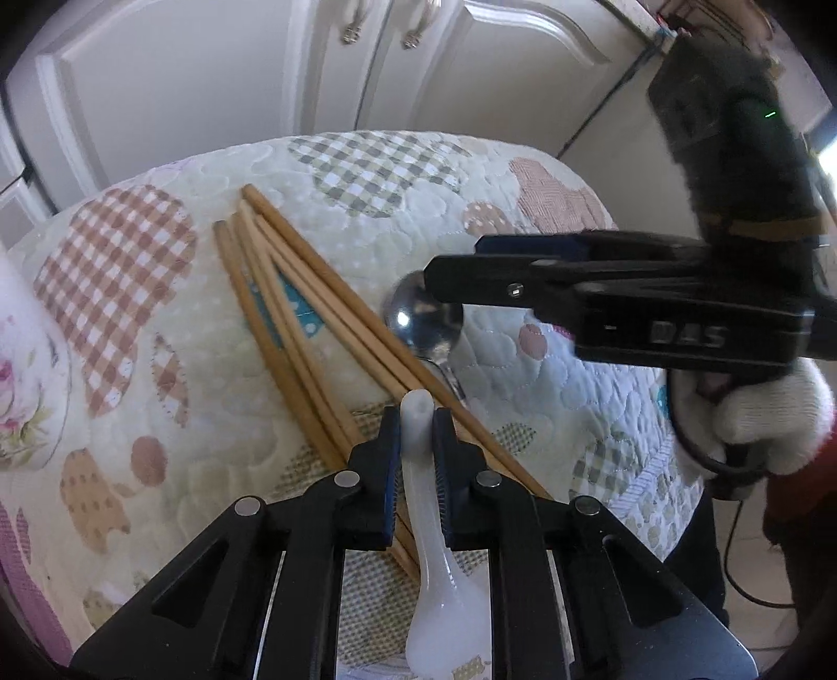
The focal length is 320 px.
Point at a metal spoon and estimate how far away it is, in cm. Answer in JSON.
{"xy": [419, 330], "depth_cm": 13.9}
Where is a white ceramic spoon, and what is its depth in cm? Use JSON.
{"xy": [437, 602], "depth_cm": 10.3}
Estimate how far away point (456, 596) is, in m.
0.106
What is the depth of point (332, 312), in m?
0.142
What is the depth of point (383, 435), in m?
0.102
